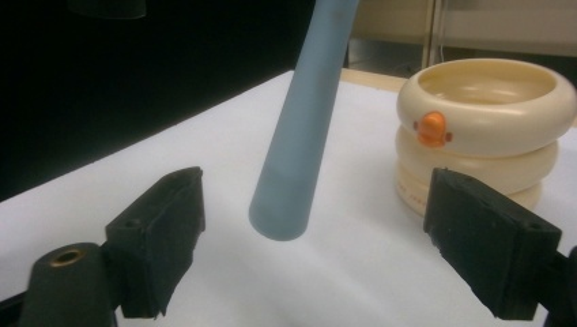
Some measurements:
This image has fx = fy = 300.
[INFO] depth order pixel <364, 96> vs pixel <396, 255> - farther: pixel <364, 96>
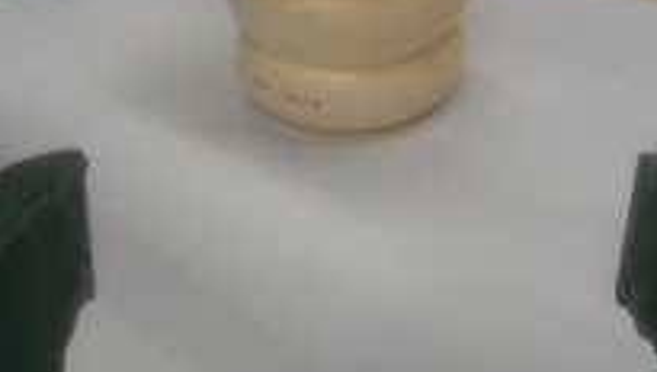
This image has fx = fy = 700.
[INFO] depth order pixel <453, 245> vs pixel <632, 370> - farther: pixel <453, 245>
